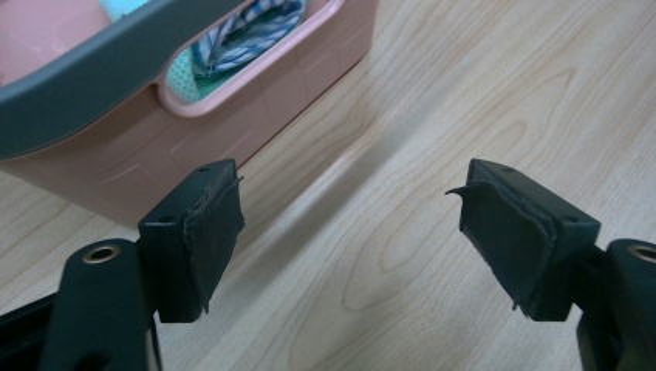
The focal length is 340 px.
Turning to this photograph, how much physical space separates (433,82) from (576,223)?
130mm

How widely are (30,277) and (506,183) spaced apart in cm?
18.9

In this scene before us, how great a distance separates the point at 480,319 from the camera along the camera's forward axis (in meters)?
0.127

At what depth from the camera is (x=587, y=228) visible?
0.221ft

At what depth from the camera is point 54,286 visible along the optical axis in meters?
0.142

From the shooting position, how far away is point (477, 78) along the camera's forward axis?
0.181m

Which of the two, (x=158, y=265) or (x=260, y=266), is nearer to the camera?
(x=158, y=265)

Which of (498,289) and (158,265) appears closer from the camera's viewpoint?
(158,265)

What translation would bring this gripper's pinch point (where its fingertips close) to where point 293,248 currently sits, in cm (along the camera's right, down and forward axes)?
(-2.5, 2.5, 3.2)

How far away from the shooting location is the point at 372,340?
12.5 cm

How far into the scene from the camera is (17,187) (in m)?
0.165

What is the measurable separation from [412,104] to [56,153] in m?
0.149

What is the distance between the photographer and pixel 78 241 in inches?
5.93

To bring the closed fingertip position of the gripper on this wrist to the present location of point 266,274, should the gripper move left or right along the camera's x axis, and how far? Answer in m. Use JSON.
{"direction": "left", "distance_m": 0.035}

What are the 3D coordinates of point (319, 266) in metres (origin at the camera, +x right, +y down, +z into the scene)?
(-0.004, 0.034, 0.139)

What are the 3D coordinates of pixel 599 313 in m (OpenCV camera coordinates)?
(0.052, 0.025, 0.064)

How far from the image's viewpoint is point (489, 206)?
0.090m

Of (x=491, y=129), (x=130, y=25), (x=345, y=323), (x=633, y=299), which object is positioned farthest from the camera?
(x=491, y=129)

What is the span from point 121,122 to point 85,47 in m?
0.024

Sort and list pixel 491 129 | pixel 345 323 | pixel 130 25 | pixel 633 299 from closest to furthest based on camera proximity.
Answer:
pixel 633 299 → pixel 130 25 → pixel 345 323 → pixel 491 129

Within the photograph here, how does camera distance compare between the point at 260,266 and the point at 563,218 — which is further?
the point at 260,266

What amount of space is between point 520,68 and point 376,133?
3.56 inches

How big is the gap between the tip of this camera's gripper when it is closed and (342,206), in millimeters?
40

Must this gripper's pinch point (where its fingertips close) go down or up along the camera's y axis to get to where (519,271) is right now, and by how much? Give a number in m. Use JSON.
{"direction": "down", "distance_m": 0.018}

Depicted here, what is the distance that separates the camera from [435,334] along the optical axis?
0.125 meters

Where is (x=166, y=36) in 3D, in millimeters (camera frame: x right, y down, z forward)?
(-42, -38, 86)

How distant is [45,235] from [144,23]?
12.8cm
